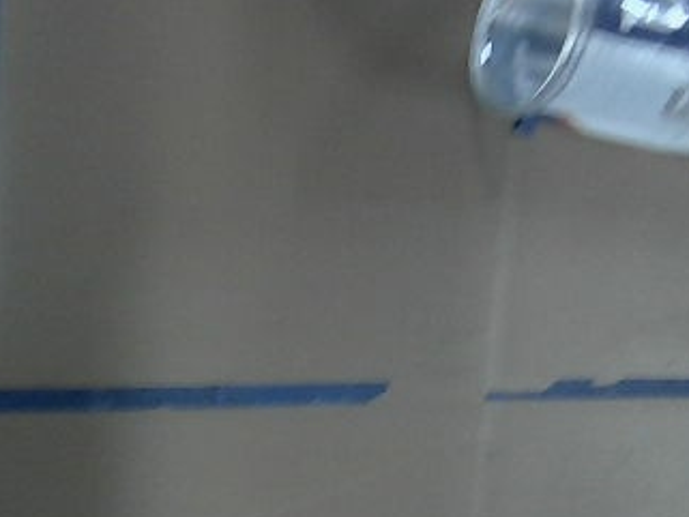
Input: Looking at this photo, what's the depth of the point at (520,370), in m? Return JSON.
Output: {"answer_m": 0.491}
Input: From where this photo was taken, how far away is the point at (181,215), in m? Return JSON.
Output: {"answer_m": 0.406}
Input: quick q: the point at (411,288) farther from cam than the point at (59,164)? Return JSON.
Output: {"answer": true}
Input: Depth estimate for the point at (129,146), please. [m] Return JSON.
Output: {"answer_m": 0.393}
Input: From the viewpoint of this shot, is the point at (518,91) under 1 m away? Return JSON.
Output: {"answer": true}
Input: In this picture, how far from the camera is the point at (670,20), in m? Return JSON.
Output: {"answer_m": 0.401}
